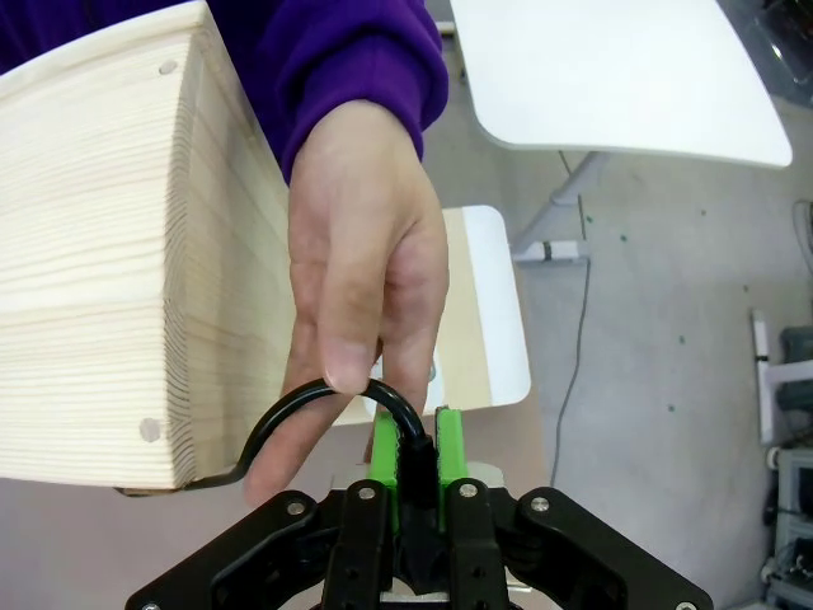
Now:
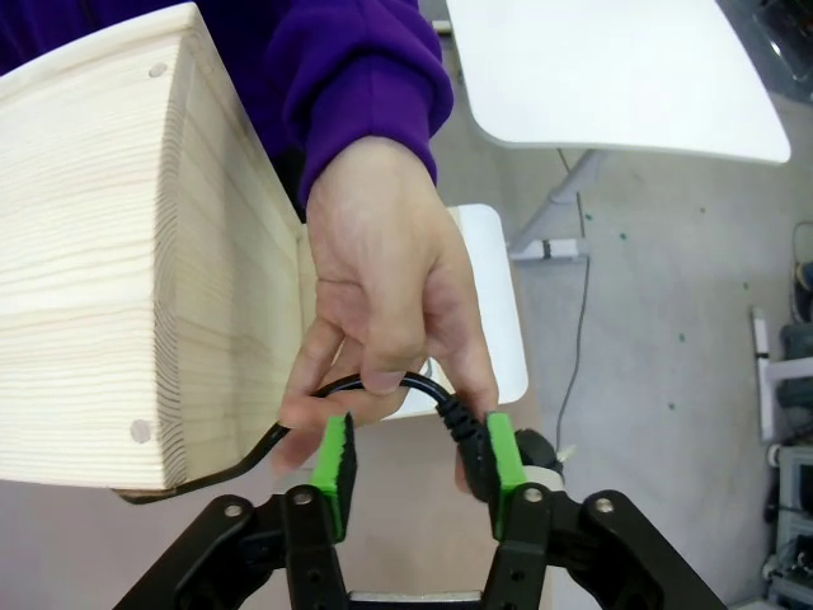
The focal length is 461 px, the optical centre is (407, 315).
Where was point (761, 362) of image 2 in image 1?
[761, 365]
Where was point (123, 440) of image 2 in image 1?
[132, 439]
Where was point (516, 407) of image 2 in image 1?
[517, 408]
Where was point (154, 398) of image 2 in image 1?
[164, 396]
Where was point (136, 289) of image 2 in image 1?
[146, 286]
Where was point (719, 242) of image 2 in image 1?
[719, 244]
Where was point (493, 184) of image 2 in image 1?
[494, 185]
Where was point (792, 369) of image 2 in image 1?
[791, 372]
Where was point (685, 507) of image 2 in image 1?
[684, 509]
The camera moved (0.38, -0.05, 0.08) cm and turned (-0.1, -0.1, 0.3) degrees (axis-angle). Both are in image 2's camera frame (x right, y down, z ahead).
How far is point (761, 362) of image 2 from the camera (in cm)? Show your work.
In image 1: (761, 365)
Lens distortion: too large to triangulate
Depth ≈ 138.8 cm
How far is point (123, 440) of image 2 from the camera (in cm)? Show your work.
In image 1: (132, 439)
Lens distortion: too large to triangulate
Depth ≈ 12.9 cm
